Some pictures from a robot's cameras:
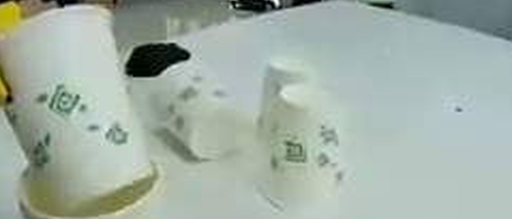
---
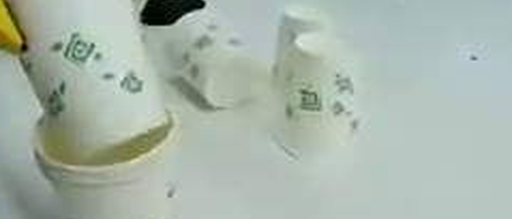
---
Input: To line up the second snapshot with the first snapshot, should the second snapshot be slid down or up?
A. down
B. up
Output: A
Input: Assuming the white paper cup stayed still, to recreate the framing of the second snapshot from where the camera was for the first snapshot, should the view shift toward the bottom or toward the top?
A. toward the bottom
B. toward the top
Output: A
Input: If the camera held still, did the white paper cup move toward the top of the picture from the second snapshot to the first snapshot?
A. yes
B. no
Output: B
